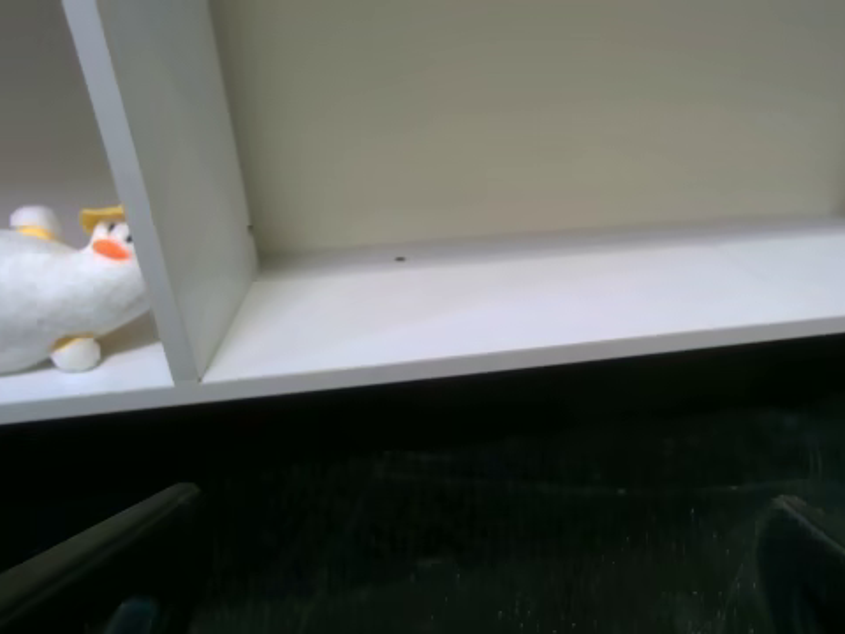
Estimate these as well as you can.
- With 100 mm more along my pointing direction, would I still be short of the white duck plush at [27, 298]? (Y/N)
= Y
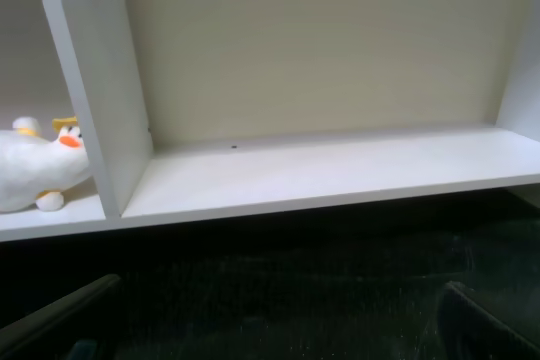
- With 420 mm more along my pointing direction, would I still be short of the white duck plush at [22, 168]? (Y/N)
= N
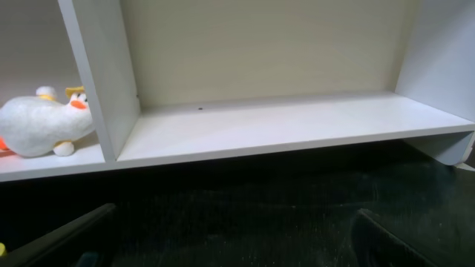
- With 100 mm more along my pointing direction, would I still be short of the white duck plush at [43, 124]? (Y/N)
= Y
